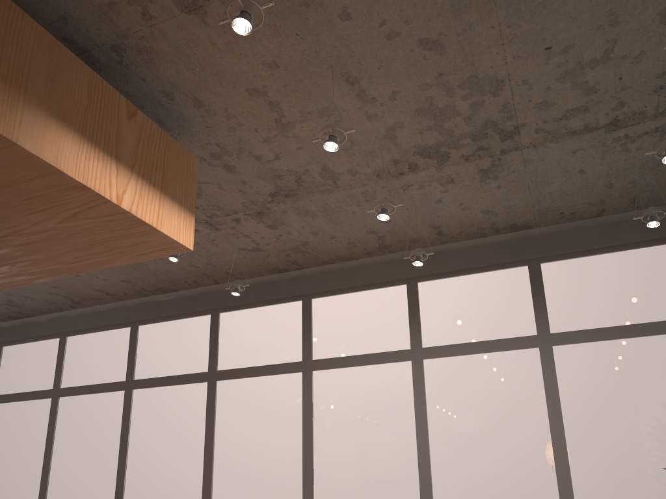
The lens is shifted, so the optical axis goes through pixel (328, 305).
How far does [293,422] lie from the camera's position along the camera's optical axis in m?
5.12

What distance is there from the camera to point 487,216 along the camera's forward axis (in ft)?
14.9

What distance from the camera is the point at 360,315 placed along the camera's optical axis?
5151 mm

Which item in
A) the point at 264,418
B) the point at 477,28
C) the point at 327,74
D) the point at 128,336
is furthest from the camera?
the point at 128,336

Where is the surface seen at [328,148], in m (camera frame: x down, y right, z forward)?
(-0.76, 0.00, 2.78)

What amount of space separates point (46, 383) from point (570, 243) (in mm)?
5595

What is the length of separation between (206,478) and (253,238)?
226cm

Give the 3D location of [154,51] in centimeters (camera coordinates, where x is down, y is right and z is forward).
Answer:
(-124, -85, 279)

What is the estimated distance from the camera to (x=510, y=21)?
2651 millimetres

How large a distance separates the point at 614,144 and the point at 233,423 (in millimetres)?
3833

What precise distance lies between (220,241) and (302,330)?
1.12 metres

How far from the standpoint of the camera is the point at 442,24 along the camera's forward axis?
8.74 feet

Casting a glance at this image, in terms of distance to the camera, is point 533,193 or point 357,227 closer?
point 533,193

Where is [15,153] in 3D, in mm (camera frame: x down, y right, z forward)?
(-592, -1223, 2239)

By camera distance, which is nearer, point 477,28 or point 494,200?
point 477,28

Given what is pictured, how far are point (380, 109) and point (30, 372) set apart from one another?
17.5 feet

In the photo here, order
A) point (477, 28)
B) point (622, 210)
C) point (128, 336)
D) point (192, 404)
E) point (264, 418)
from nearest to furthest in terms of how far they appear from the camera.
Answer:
point (477, 28) → point (622, 210) → point (264, 418) → point (192, 404) → point (128, 336)

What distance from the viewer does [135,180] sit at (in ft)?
9.15

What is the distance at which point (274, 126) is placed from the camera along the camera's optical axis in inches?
133

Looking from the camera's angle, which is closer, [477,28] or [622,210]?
[477,28]

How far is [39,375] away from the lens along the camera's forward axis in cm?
651

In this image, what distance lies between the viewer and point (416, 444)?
463 centimetres

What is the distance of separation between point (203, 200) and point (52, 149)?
1892mm
